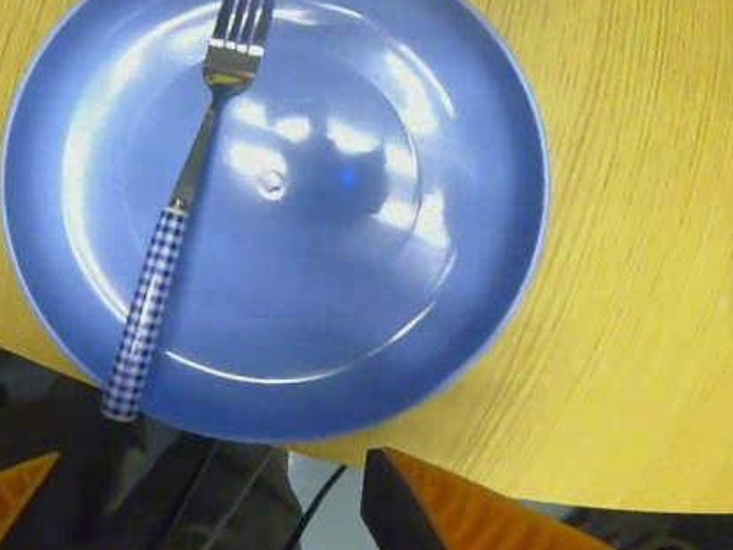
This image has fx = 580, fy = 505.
**Question:** From the camera, how far is the fork located at x=190, y=194? Roughly is fine.
**Answer:** 8 inches

**Question:** So how far away from us is the round blue plate located at x=389, y=290 in this picture? Roughly is fine.
**Answer:** 9 inches

**Question:** What depth would a depth sensor at the camera report for the spot at pixel x=436, y=327? Roughly is fine.
**Answer:** 9 inches

**Question:** At what distance from the camera does the spot at pixel x=500, y=220 appear? Roughly is fine.
**Answer:** 8 inches

